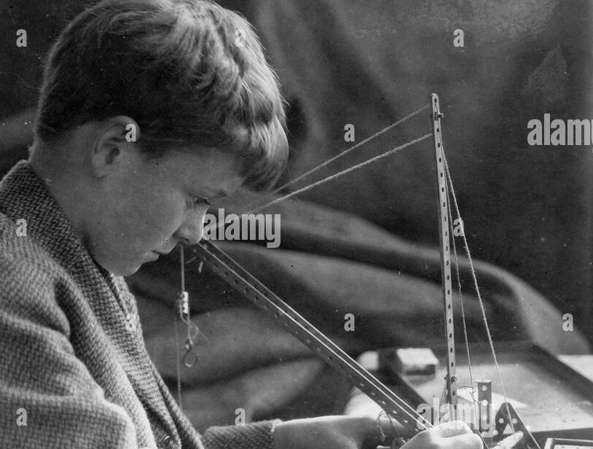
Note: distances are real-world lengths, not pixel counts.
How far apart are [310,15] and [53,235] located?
379 mm

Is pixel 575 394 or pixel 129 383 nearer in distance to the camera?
pixel 129 383

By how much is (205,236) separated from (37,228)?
242mm

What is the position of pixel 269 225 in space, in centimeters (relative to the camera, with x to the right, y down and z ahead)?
(-3, 0, 112)

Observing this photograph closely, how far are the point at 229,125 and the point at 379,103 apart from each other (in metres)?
0.24

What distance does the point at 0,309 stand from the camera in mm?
769

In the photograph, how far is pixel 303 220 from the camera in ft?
3.69

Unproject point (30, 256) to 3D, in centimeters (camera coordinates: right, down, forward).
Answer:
(-22, 3, 82)

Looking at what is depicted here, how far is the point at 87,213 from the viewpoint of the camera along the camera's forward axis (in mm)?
885

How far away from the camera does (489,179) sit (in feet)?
3.57

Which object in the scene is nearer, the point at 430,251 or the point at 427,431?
the point at 427,431

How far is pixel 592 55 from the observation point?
106cm

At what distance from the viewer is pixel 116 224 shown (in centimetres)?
89

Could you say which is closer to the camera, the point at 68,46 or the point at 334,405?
the point at 68,46

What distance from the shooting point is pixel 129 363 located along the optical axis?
2.93 ft

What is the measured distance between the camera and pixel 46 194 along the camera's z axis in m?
0.87

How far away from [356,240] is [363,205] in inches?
1.6

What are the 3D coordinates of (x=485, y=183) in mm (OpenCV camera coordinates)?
(206, -45, 1088)

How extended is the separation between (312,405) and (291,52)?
41 centimetres

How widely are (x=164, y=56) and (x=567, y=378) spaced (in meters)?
0.60

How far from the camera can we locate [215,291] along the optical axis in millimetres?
1146
